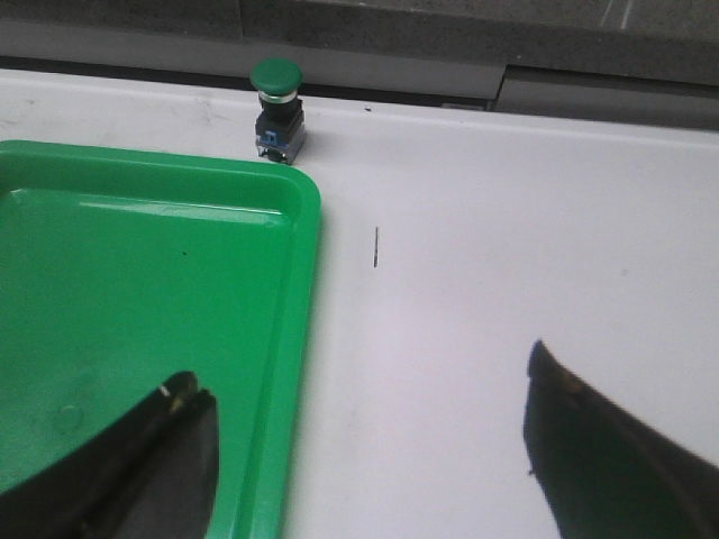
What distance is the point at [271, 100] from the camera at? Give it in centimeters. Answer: About 40.8 centimeters.
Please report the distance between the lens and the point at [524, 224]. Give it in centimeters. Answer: About 43.7 centimeters.
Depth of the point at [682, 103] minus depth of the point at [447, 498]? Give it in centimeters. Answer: About 19.1 centimeters.
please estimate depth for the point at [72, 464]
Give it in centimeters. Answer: About 7.8 centimeters.
